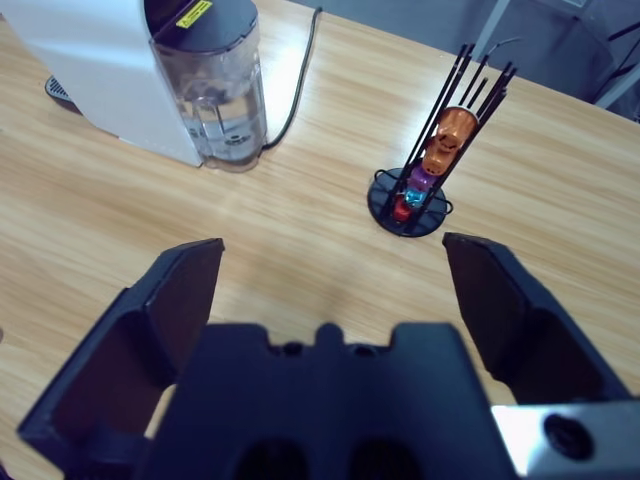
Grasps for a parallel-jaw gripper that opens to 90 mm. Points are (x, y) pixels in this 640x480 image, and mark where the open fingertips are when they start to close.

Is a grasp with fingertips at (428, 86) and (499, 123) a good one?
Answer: Yes

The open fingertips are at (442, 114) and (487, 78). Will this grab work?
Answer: No

